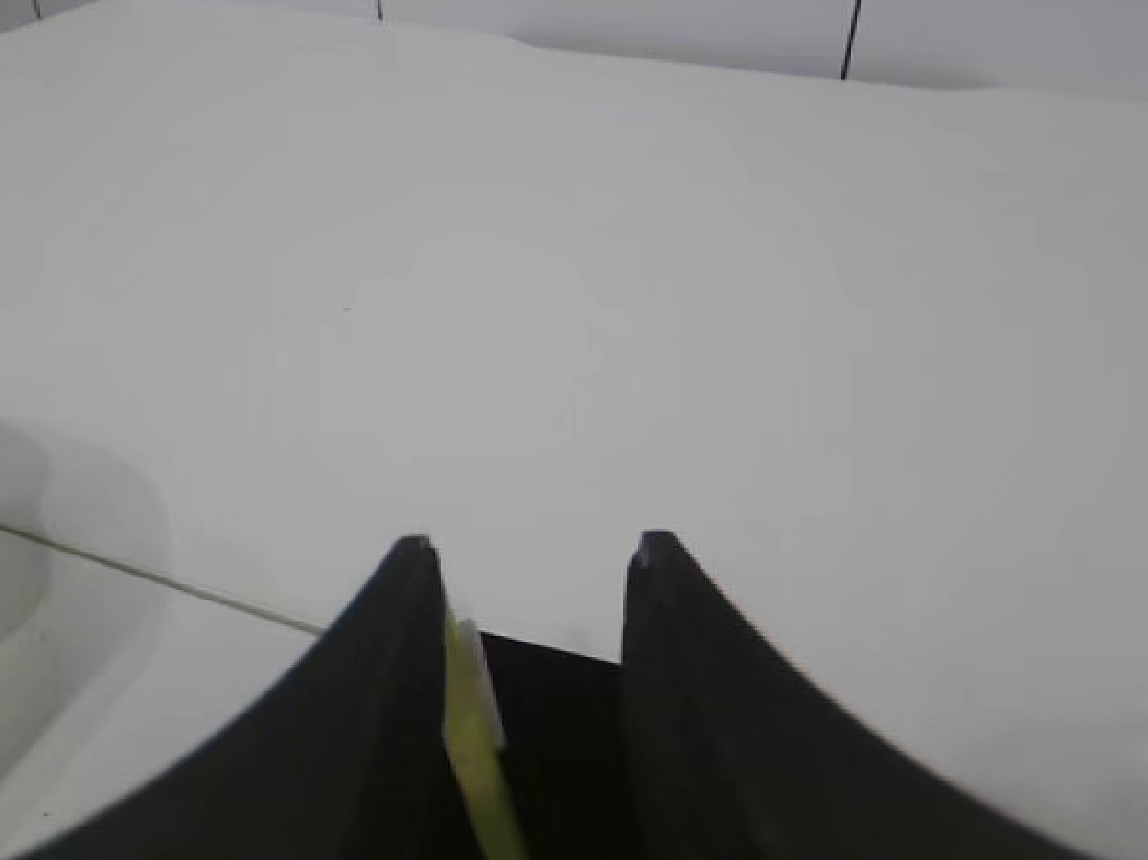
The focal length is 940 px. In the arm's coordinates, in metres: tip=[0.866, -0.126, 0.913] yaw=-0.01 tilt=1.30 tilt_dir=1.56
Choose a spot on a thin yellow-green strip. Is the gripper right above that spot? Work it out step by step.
Thin yellow-green strip: at (478, 726)
Where the gripper would land: (527, 837)
Offset right in the image ~ -0.009 m
Offset up in the image ~ 0.010 m
Image right, in the arm's axes = (cos(yaw), sin(yaw)) = (cos(-0.01), sin(-0.01)) = (1.000, -0.010)
Image up, in the arm's axes = (-sin(yaw), cos(yaw)) = (0.010, 1.000)
Move = offset right * image right + offset up * image up = -0.009 * (1.000, -0.010) + 0.010 * (0.010, 1.000) = (-0.009, 0.010) m
Goal = tip + move = (0.866, -0.126) + (-0.009, 0.010) = (0.857, -0.116) m
Length of the move = sqrt((-0.009)**2 + 0.010**2) = 0.013 m
Lined up (within 0.02 m)? 0.013 < 0.02, so yes
